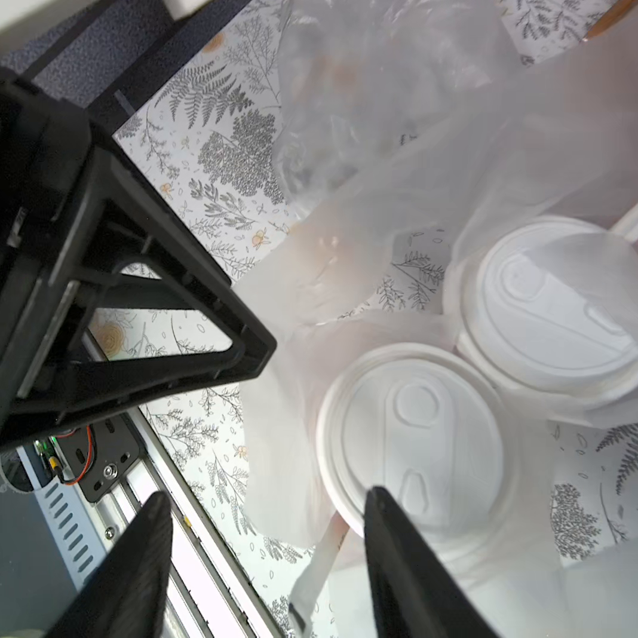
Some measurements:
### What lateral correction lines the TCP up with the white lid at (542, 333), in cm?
right by 12.5

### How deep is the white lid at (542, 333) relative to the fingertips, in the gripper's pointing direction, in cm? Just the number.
9.2

